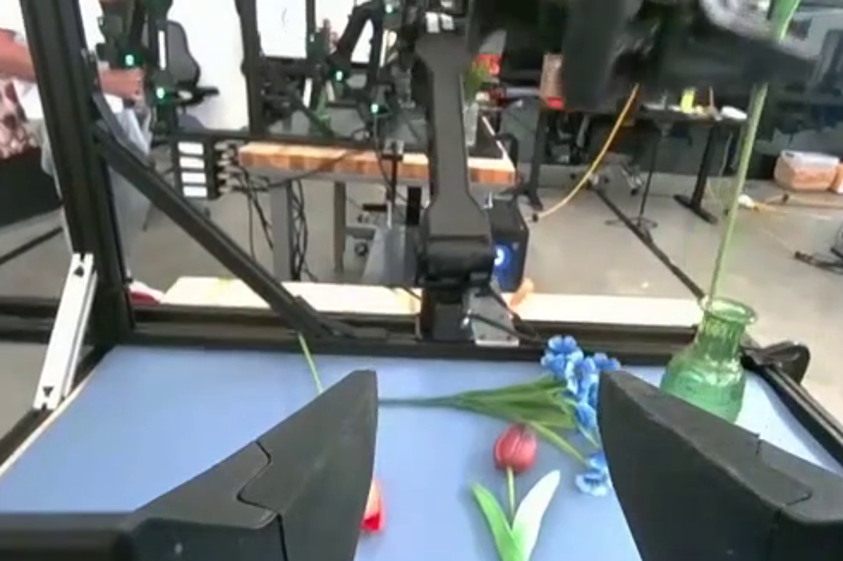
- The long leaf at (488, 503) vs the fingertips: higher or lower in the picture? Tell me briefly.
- In the picture, the long leaf at (488, 503) appears lower than the fingertips.
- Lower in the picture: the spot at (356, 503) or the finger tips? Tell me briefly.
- The spot at (356, 503) is lower in the picture.
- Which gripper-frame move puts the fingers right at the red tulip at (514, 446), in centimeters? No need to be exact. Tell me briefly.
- That's 4cm right, 22cm down and 30cm forward.
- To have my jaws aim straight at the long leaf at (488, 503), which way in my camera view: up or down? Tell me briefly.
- Shift down, then it points at the long leaf at (488, 503).
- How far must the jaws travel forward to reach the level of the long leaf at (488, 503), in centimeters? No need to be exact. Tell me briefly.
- It's 25cm.
